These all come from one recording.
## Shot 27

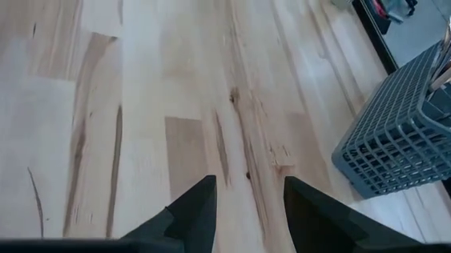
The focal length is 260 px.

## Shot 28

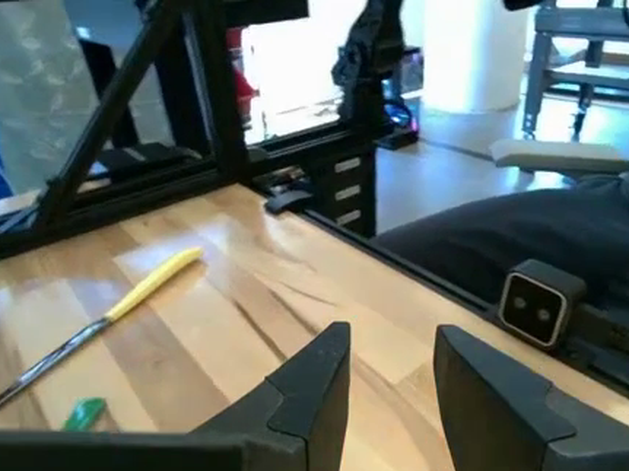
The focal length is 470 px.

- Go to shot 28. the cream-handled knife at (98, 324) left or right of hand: left
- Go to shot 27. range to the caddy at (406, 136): 29.9 cm
